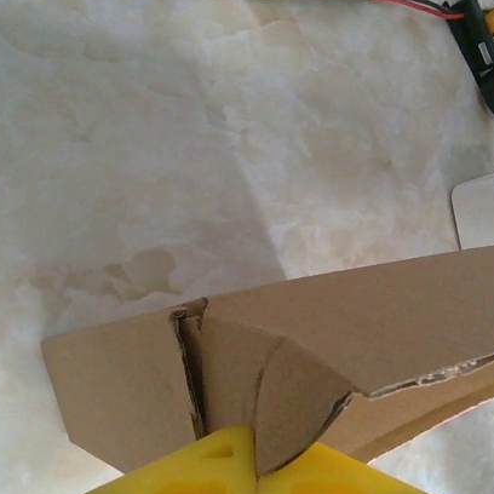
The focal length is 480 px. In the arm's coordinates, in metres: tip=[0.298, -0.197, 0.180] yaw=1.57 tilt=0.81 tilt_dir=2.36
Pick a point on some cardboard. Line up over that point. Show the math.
Cardboard: pixel (181, 378)
Going straight down, the gripper lands at: (144, 411)
Offset right in the picture ≈ -0.002 m
Offset up in the picture ≈ 0.012 m
Picture right, in the arm's axes = (cos(yaw), sin(yaw)) = (cos(1.57), sin(1.57)) = (0.001, 1.000)
Picture up, in the arm's axes = (-sin(yaw), cos(yaw)) = (-1.000, 0.001)
Move = offset right × picture right + offset up × picture up = -0.002 × (0.001, 1.000) + 0.012 × (-1.000, 0.001) = (-0.012, -0.002) m
New position = tip + move = (0.298, -0.197) + (-0.012, -0.002) = (0.286, -0.199) m
Length of the move = √((-0.012)² + (-0.002)²) = 0.012 m
Lined up to begin with (within 0.02 m)? 0.012 < 0.02, so yes
